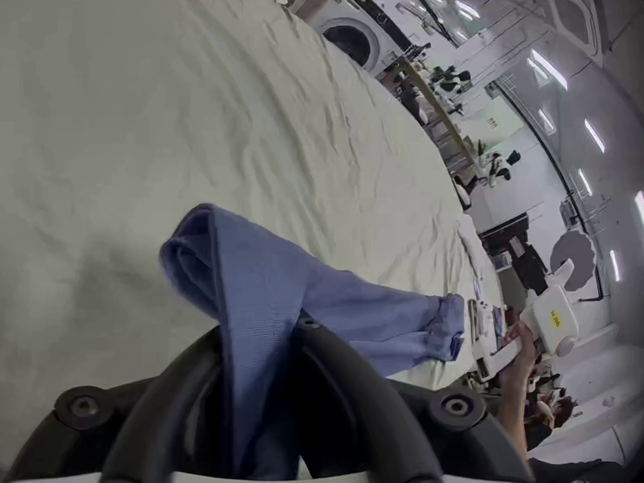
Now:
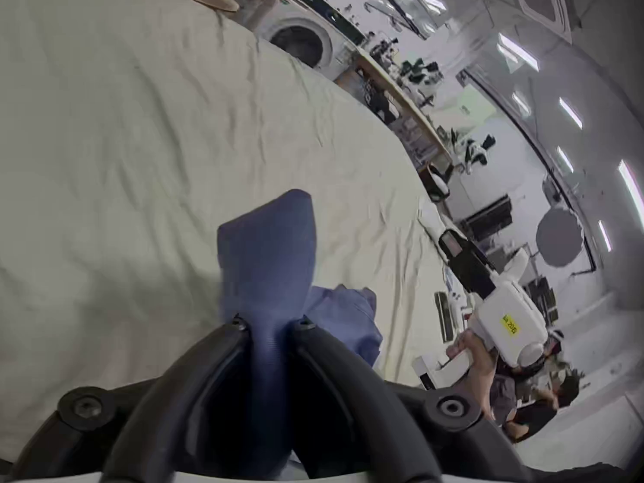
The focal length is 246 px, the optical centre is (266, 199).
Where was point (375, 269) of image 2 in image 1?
[431, 275]
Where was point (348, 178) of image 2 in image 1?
[410, 185]
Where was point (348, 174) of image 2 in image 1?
[409, 181]
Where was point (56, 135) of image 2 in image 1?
[174, 113]
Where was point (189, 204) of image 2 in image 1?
[311, 203]
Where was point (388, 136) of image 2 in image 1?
[429, 145]
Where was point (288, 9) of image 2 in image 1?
[340, 8]
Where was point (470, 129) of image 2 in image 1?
[496, 143]
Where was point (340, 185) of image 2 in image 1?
[406, 192]
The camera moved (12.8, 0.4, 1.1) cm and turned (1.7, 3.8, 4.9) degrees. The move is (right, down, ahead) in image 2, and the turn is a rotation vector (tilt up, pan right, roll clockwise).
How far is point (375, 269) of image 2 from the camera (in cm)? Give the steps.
Match in image 1: (431, 275)
Lens distortion: too large to triangulate
Estimated depth ≈ 46.5 cm
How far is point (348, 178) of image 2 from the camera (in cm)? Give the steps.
Match in image 1: (410, 185)
Lens distortion: too large to triangulate
Estimated depth ≈ 57.7 cm
